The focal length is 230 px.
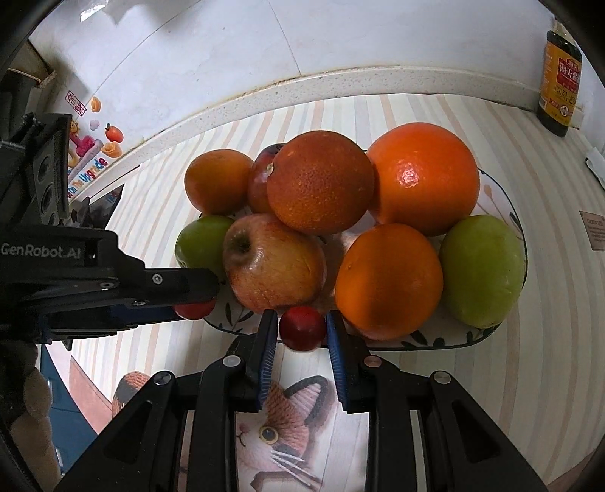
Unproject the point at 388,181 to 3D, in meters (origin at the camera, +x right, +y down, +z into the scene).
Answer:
(0.047, -0.040, 0.113)

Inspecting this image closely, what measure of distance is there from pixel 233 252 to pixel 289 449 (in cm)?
14.5

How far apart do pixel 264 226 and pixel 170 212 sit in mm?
236

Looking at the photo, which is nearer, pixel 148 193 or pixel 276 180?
pixel 276 180

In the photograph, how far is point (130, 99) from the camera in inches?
11.25

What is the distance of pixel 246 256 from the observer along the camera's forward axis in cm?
12.4

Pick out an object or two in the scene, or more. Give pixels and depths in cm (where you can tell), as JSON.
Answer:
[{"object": "sauce bottle", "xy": [560, 76]}, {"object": "russet apple", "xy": [274, 263], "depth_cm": 12.1}, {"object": "orange", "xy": [388, 281], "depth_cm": 10.0}]

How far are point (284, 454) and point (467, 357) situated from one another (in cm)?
14.7

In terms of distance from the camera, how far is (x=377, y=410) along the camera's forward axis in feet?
0.170

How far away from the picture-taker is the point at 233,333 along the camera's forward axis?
0.150 metres

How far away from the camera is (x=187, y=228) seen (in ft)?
0.544

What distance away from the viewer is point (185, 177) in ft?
0.567

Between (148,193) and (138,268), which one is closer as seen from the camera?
(138,268)

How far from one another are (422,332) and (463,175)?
0.092 metres

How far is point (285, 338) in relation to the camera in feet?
0.382

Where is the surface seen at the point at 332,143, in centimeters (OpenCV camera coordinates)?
(1.5, -5.2, 9.9)

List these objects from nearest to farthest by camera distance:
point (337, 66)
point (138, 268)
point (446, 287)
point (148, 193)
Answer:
point (138, 268), point (446, 287), point (337, 66), point (148, 193)

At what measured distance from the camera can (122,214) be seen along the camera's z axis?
14.21 inches
